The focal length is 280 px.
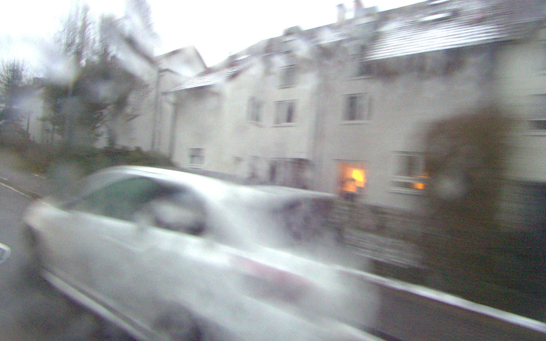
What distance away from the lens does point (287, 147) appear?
543 inches

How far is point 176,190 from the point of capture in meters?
2.14

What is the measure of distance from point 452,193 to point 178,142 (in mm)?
11702

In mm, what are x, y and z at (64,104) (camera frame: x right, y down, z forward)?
(-10003, -3388, 13414)

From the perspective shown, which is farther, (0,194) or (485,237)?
(0,194)

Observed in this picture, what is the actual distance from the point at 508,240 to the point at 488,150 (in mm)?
1284

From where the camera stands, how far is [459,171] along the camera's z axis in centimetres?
450

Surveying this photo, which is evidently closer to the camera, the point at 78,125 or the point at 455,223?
the point at 455,223

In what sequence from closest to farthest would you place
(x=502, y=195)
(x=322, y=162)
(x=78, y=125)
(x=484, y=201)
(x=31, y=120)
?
(x=502, y=195)
(x=484, y=201)
(x=322, y=162)
(x=78, y=125)
(x=31, y=120)

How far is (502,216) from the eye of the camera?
432 cm

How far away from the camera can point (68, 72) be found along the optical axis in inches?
537

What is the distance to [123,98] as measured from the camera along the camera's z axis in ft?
40.4

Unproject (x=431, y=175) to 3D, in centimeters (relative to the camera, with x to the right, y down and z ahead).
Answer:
(266, -5, 475)

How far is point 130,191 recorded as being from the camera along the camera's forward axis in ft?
7.97

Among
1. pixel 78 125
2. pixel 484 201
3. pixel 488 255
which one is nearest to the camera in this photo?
pixel 488 255

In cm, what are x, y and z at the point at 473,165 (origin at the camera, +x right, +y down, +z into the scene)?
(303, -19, 427)

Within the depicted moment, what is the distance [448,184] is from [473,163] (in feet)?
1.69

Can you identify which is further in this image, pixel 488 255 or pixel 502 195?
pixel 502 195

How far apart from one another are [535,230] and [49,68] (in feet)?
61.7

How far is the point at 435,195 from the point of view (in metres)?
4.79

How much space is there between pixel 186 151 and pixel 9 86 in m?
17.5

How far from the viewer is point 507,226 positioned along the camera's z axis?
433 centimetres

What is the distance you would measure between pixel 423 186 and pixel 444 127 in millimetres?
1159
